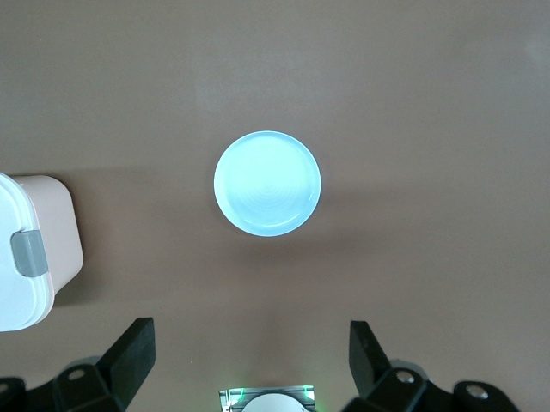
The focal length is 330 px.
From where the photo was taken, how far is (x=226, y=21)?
0.534 metres

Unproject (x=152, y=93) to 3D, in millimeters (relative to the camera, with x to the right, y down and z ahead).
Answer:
(-210, -191, 558)

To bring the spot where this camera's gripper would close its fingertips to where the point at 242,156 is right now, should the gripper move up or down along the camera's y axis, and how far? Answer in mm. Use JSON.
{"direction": "up", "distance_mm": 148}

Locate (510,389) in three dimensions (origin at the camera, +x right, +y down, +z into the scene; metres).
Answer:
(0.490, 0.382, 0.692)

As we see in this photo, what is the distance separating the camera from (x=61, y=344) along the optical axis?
665mm

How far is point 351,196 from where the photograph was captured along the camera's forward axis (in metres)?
0.600

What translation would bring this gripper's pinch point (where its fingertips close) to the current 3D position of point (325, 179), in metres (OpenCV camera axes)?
(0.096, -0.109, 0.429)

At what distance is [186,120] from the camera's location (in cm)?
56.8

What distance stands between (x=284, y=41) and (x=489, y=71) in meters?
0.347

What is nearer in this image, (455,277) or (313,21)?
(313,21)

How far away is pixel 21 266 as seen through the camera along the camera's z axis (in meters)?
0.455

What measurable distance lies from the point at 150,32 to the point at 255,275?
0.456 m

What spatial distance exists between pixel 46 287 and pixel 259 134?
1.294 ft

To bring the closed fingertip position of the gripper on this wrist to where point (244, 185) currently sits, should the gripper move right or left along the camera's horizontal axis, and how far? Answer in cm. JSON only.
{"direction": "left", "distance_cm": 4.7}

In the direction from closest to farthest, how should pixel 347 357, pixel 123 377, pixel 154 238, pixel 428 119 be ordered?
pixel 123 377 → pixel 428 119 → pixel 154 238 → pixel 347 357

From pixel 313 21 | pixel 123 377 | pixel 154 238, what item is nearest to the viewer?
pixel 123 377

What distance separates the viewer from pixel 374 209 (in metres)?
0.605

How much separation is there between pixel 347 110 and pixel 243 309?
16.46 inches

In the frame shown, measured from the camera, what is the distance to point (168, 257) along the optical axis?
0.625 metres

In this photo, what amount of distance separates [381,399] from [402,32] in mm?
589

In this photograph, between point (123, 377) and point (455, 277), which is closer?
point (123, 377)

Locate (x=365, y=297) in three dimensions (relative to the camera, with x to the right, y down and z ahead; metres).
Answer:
(0.172, 0.175, 0.645)

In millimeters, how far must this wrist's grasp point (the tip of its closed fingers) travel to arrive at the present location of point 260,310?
507

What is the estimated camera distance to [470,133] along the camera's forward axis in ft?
1.889

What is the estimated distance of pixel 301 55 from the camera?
546 millimetres

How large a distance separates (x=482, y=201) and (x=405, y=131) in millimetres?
197

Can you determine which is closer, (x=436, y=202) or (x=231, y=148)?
(x=231, y=148)
